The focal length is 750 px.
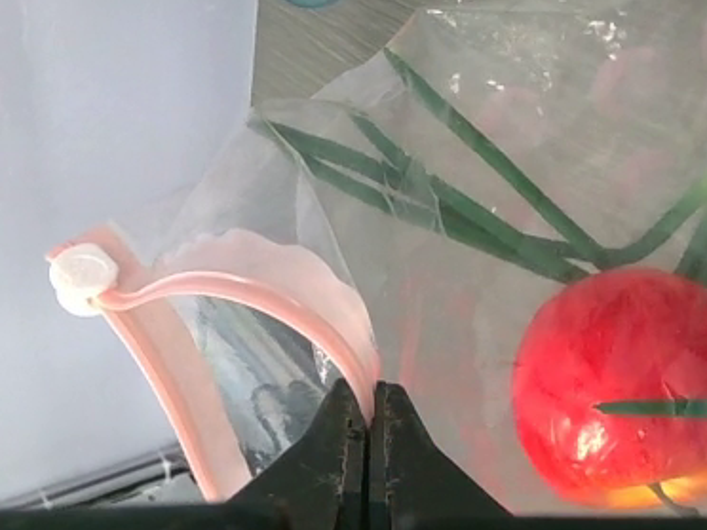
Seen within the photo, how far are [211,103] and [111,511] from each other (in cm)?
76.1

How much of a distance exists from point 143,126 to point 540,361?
1.858 ft

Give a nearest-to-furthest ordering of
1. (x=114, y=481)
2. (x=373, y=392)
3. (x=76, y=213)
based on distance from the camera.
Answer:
(x=373, y=392) → (x=76, y=213) → (x=114, y=481)

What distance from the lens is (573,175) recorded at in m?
0.38

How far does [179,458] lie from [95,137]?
44.5cm

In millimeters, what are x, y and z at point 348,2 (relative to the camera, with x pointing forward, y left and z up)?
(546, 3, 188)

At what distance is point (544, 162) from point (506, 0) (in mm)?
101

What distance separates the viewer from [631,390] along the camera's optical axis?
0.831 feet

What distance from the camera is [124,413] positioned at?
2.978 ft

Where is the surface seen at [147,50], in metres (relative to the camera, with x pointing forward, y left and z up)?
(0.698, 0.188, 0.196)

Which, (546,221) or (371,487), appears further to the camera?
(546,221)

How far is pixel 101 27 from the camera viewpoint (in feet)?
2.18

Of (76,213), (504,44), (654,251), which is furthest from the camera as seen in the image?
(76,213)

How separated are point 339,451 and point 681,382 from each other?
19.7 cm

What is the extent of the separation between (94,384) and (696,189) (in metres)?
0.71

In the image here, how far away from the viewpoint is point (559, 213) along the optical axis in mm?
380

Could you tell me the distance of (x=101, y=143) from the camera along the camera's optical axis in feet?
2.37

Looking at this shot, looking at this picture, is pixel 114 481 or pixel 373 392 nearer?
pixel 373 392

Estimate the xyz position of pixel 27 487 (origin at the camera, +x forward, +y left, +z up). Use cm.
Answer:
(87.8, 38.4, -26.2)

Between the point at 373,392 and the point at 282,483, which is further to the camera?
the point at 373,392

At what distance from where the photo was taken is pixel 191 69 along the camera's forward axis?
2.400ft

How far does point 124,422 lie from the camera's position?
91.4 centimetres

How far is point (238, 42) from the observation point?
0.71 meters
